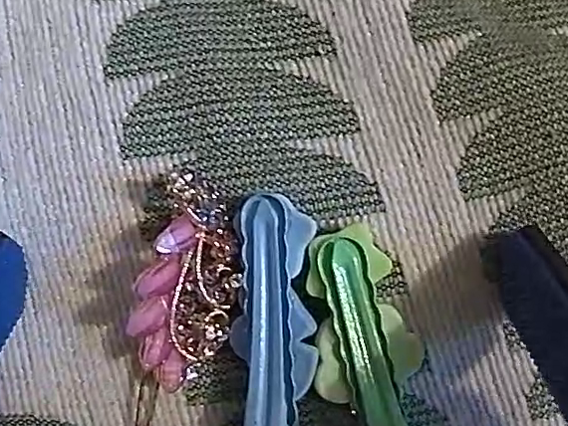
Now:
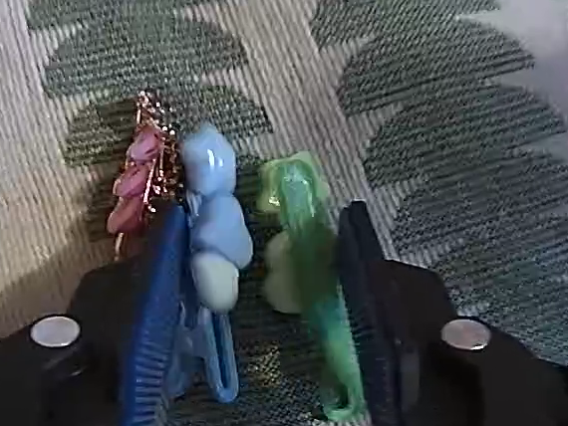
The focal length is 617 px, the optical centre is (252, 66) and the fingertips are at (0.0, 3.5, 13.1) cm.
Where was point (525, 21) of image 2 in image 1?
out of view
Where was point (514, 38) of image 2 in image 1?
out of view
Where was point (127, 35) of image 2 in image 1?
[220, 89]
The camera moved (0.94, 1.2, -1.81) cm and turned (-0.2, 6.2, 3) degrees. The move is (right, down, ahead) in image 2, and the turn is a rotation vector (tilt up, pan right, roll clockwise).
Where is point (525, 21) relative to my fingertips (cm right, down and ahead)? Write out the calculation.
In image 1: out of view, so can't triangulate
Estimated depth ≈ 13.9 cm
Right of the camera ≈ 6.6 cm
Down from the camera ≈ -1.1 cm
Offset = (right, down, depth) − fingertips = (6.6, -1.1, 13.9) − (0.0, 3.5, 13.1) = (6.6, -4.6, 0.8) cm
Between the fingers? no
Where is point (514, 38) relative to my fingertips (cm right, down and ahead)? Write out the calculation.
In image 1: out of view, so can't triangulate
Estimated depth ≈ 13.7 cm
Right of the camera ≈ 6.2 cm
Down from the camera ≈ -0.7 cm
Offset = (right, down, depth) − fingertips = (6.2, -0.7, 13.7) − (0.0, 3.5, 13.1) = (6.2, -4.2, 0.6) cm
Between the fingers? no
